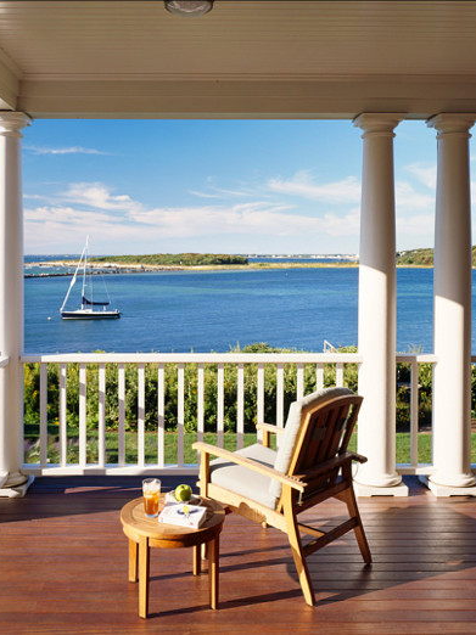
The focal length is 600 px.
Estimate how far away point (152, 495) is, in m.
2.75
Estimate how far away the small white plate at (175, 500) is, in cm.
284.5
